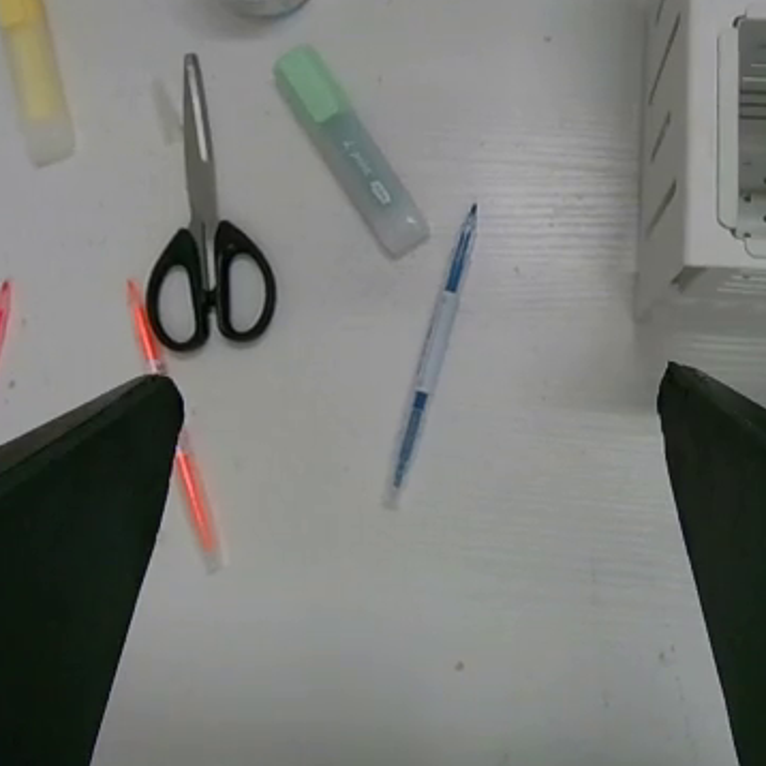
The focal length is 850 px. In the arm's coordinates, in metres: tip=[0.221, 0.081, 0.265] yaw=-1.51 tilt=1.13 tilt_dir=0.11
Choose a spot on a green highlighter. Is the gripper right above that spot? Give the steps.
Green highlighter: pixel (307, 82)
Spot straight below the gripper: (499, 454)
Gap right in the image ≈ -0.088 m
Gap up in the image ≈ 0.180 m
Image right, in the arm's axes = (cos(yaw), sin(yaw)) = (cos(-1.51), sin(-1.51)) = (0.061, -0.998)
Image up, in the arm's axes = (-sin(yaw), cos(yaw)) = (0.998, 0.061)
Move = gap right × image right + gap up × image up = -0.088 × (0.061, -0.998) + 0.180 × (0.998, 0.061) = (0.174, 0.099) m
New position = tip + move = (0.221, 0.081) + (0.174, 0.099) = (0.395, 0.180) m
Distance to move = √(0.174² + 0.099²) = 0.200 m
Lined up (within 0.02 m)? 0.200 ≥ 0.02, so no
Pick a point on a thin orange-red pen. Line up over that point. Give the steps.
Thin orange-red pen: pixel (202, 521)
Spot straight below the gripper: (499, 454)
Gap right in the image ≈ -0.140 m
Gap up in the image ≈ -0.029 m
Image right, in the arm's axes = (cos(yaw), sin(yaw)) = (cos(-1.51), sin(-1.51)) = (0.061, -0.998)
Image up, in the arm's axes = (-sin(yaw), cos(yaw)) = (0.998, 0.061)
Move = gap right × image right + gap up × image up = -0.140 × (0.061, -0.998) + (-0.029) × (0.998, 0.061) = (-0.037, 0.138) m
New position = tip + move = (0.221, 0.081) + (-0.037, 0.138) = (0.184, 0.219) m
Distance to move = √((-0.037)² + 0.138²) = 0.143 m
Already lined up (within 0.02 m)? 0.143 ≥ 0.02, so no
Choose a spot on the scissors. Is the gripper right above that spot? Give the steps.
Scissors: pixel (202, 251)
Spot straight below the gripper: (499, 454)
Gap right in the image ≈ -0.143 m
Gap up in the image ≈ 0.100 m
Image right, in the arm's axes = (cos(yaw), sin(yaw)) = (cos(-1.51), sin(-1.51)) = (0.061, -0.998)
Image up, in the arm's axes = (-sin(yaw), cos(yaw)) = (0.998, 0.061)
Move = gap right × image right + gap up × image up = -0.143 × (0.061, -0.998) + 0.100 × (0.998, 0.061) = (0.091, 0.149) m
New position = tip + move = (0.221, 0.081) + (0.091, 0.149) = (0.312, 0.230) m
Distance to move = √(0.091² + 0.149²) = 0.175 m
Lined up (within 0.02 m)? 0.175 ≥ 0.02, so no
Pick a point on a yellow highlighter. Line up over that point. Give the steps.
Yellow highlighter: pixel (46, 123)
Spot straight below the gripper: (499, 454)
Gap right in the image ≈ -0.230 m
Gap up in the image ≈ 0.171 m
Image right, in the arm's axes = (cos(yaw), sin(yaw)) = (cos(-1.51), sin(-1.51)) = (0.061, -0.998)
Image up, in the arm's axes = (-sin(yaw), cos(yaw)) = (0.998, 0.061)
Move = gap right × image right + gap up × image up = -0.230 × (0.061, -0.998) + 0.171 × (0.998, 0.061) = (0.157, 0.240) m
New position = tip + move = (0.221, 0.081) + (0.157, 0.240) = (0.378, 0.321) m
Distance to move = √(0.157² + 0.240²) = 0.287 m
Already lined up (within 0.02 m)? 0.287 ≥ 0.02, so no
